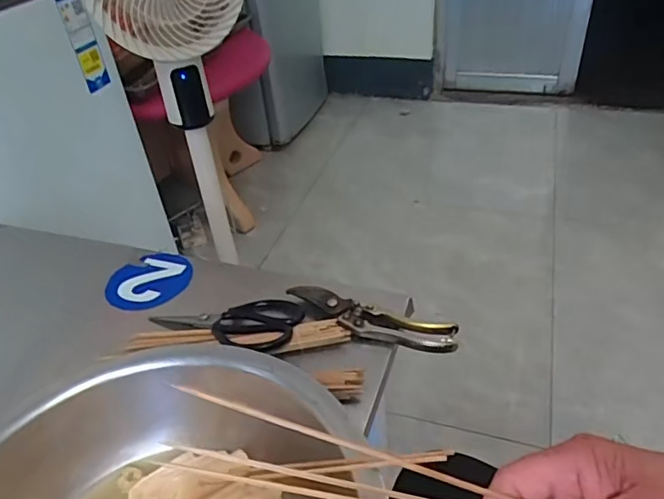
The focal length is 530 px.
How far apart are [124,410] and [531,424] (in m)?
0.90

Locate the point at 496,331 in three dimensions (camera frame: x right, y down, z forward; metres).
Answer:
(0.404, 0.202, 1.300)

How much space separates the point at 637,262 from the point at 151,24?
4.380 feet

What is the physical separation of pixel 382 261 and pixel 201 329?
1.07m

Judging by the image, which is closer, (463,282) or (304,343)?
(304,343)

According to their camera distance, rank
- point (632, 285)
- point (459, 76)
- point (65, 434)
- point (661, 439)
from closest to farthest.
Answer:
point (65, 434)
point (661, 439)
point (632, 285)
point (459, 76)

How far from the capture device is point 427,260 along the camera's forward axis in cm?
164.3

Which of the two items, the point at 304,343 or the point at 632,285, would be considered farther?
the point at 632,285

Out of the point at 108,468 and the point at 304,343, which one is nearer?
the point at 108,468

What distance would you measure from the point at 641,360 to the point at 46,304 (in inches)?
48.56

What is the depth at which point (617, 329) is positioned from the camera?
129.6cm

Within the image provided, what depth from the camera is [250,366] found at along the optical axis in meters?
0.47

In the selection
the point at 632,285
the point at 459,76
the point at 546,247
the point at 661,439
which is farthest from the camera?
the point at 459,76

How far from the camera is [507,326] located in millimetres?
1310

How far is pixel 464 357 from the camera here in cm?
123.9

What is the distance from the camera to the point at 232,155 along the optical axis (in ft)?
6.53

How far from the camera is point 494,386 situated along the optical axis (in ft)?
3.89

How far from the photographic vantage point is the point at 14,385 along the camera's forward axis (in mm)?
602

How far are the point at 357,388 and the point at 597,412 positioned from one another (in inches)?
33.12

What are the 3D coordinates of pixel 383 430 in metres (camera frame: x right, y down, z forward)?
(0.111, 0.386, 1.126)

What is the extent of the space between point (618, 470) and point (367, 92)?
2339 millimetres

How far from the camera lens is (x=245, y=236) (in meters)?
1.80

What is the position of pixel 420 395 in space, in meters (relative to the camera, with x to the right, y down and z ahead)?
(0.193, 0.318, 1.155)
